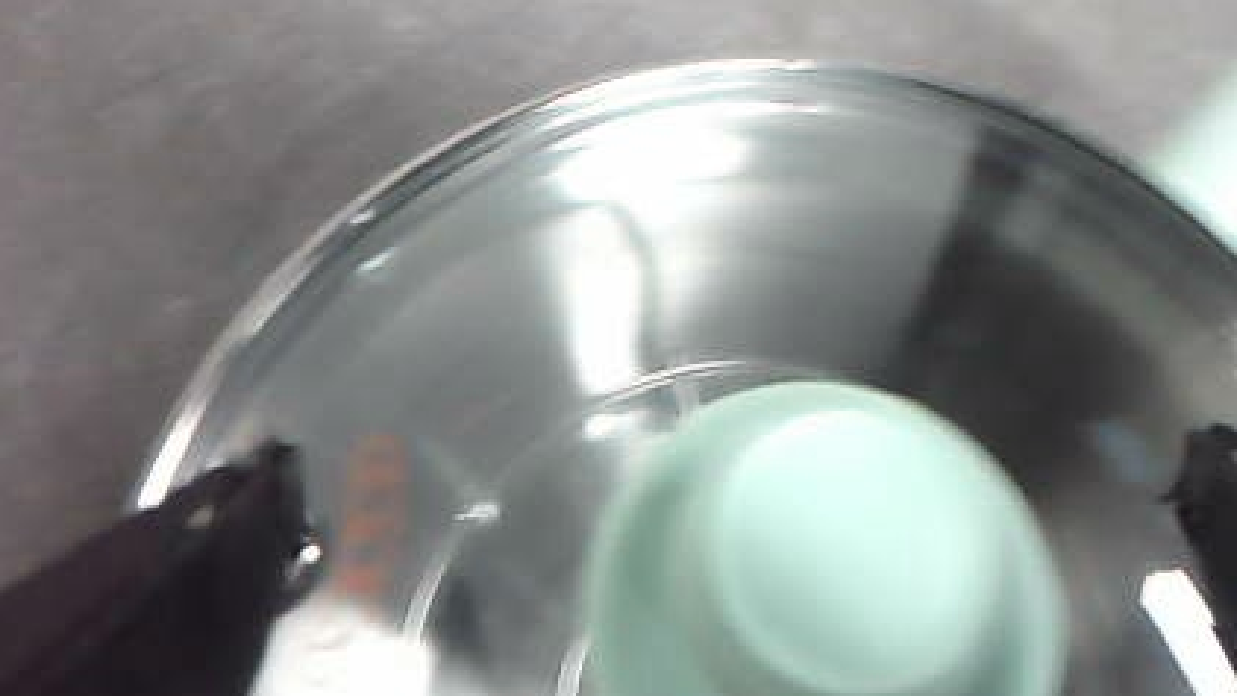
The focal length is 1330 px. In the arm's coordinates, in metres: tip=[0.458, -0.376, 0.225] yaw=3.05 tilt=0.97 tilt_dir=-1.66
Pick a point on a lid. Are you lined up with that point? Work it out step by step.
Lid: at (659, 242)
Spot straight below the gripper: (755, 474)
Error right in the image ~ -0.013 m
Error up in the image ~ 0.057 m
Image right, in the arm's axes = (cos(yaw), sin(yaw)) = (cos(3.05), sin(3.05)) = (-0.996, 0.091)
Image up, in the arm's axes = (-sin(yaw), cos(yaw)) = (-0.091, -0.996)
Move = error right * image right + error up * image up = -0.013 * (-0.996, 0.091) + 0.057 * (-0.091, -0.996) = (0.008, -0.058) m
Goal = tip + move = (0.458, -0.376) + (0.008, -0.058) = (0.466, -0.434) m
Distance to move = sqrt(0.008**2 + (-0.058)**2) = 0.059 m
Lined up (within 0.02 m)? 0.059 >= 0.02, so no
